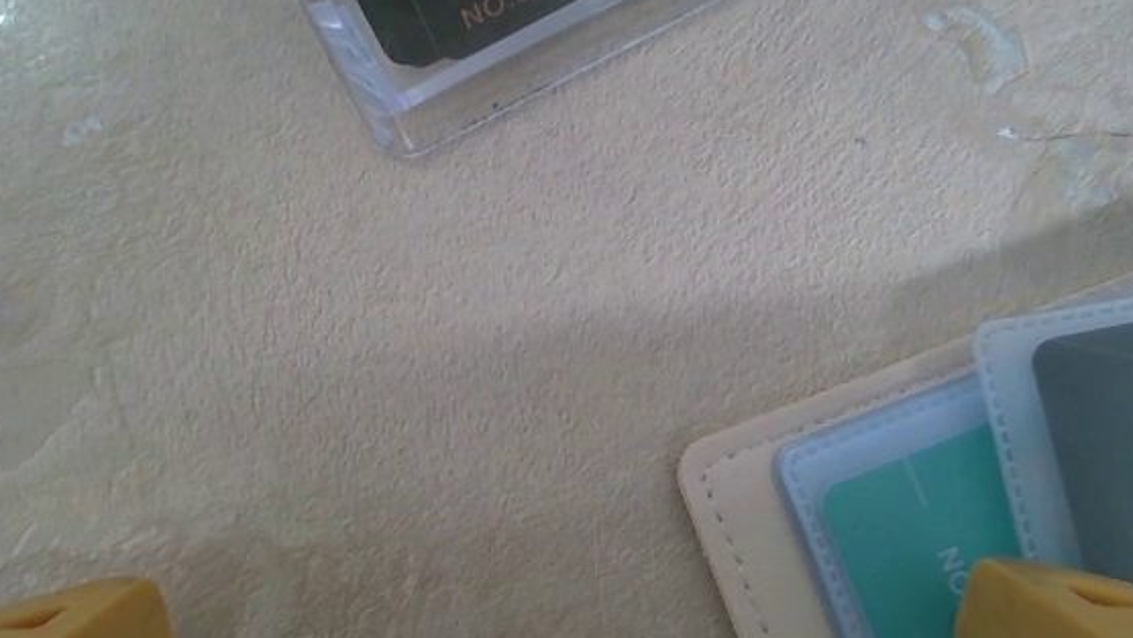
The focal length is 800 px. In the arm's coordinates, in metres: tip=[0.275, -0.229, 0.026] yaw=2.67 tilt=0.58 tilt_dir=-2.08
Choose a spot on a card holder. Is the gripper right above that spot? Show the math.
Card holder: pixel (750, 581)
Where the gripper would land: (552, 583)
Offset right in the image ≈ 0.025 m
Offset up in the image ≈ 0.001 m
Image right, in the arm's axes = (cos(yaw), sin(yaw)) = (cos(2.67), sin(2.67)) = (-0.891, 0.454)
Image up, in the arm's axes = (-sin(yaw), cos(yaw)) = (-0.454, -0.891)
Move = offset right · image right + offset up · image up = 0.025 · (-0.891, 0.454) + 0.001 · (-0.454, -0.891) = (-0.023, 0.010) m
Target = tip + move = (0.275, -0.229) + (-0.023, 0.010) = (0.252, -0.219) m
Length of the move = √((-0.023)² + 0.010²) = 0.025 m
Lined up (within 0.02 m)? 0.025 ≥ 0.02, so no
